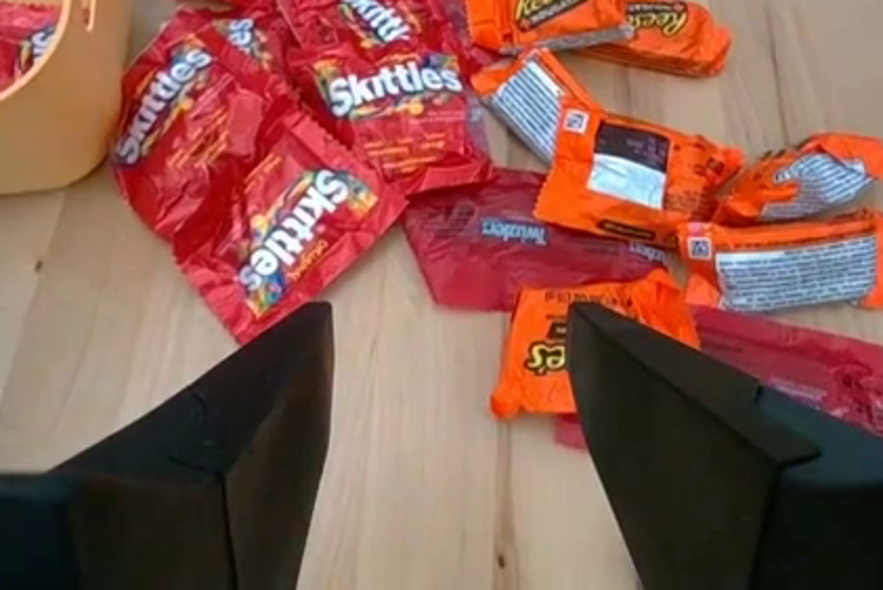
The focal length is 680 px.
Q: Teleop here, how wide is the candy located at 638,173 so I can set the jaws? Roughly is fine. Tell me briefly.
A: The candy located at 638,173 measures 6cm across.
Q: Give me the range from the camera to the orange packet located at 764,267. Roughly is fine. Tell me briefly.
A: From the lens, the orange packet located at 764,267 is about 25cm away.
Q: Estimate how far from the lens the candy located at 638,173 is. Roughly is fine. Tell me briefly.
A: Looking through the camera, the candy located at 638,173 is about 25cm away.
